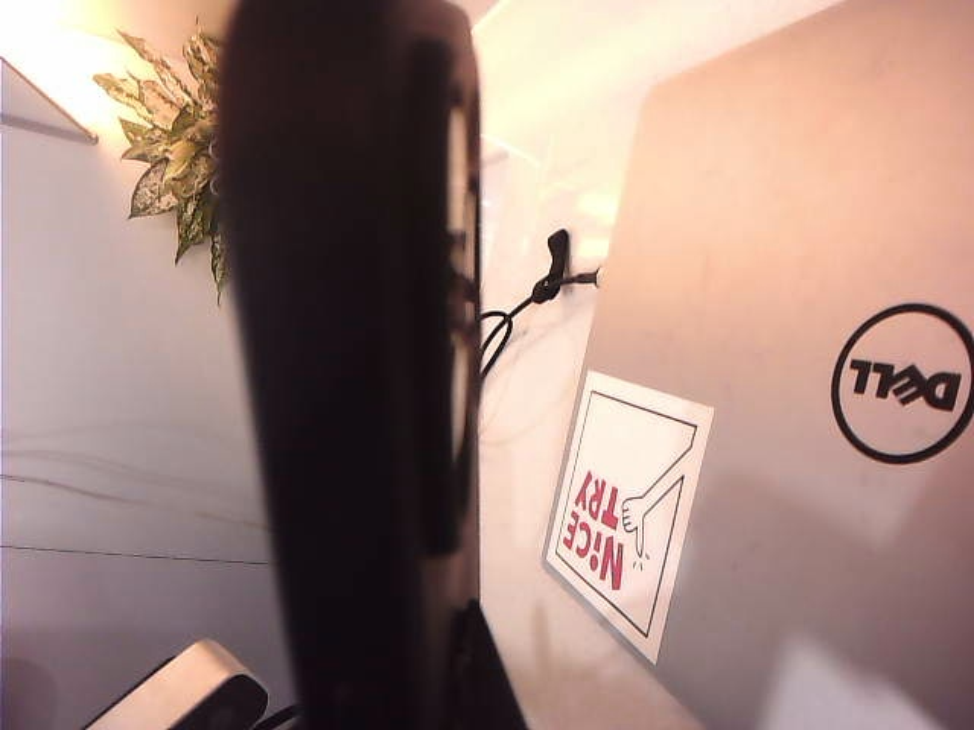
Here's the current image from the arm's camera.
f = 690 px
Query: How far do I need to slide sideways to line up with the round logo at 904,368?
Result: 10.7 cm right, approximately.
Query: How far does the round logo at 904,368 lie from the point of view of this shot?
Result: It's 16.9 cm away.
